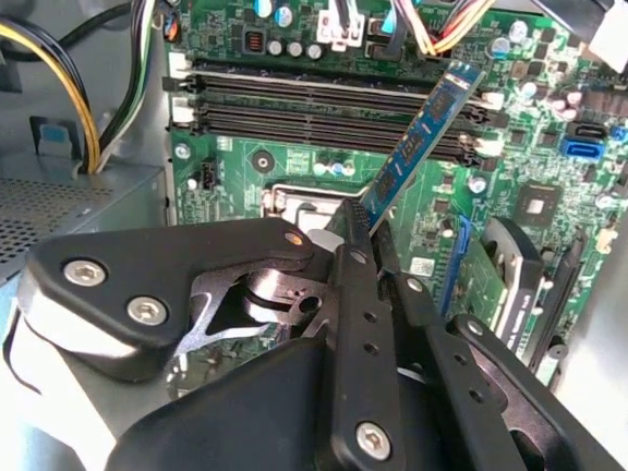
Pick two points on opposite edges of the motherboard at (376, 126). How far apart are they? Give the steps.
Physical span ≈ 24.8 cm
Edge pixels: (166, 34), (619, 232)
Span in pixels = √((619 - 166)² + (232 - 34)²) = 494 px
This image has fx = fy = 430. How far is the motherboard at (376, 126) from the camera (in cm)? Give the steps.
Distance = focal length · physical span / span in pixels = 430 · 24.8 / 494 = 21.6 cm
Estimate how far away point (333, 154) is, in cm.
22.6
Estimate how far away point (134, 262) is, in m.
0.079
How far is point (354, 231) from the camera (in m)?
0.138
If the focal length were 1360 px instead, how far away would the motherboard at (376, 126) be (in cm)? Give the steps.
Distance = focal length · physical span / span in pixels = 1360 · 24.8 / 494 = 68.3 cm
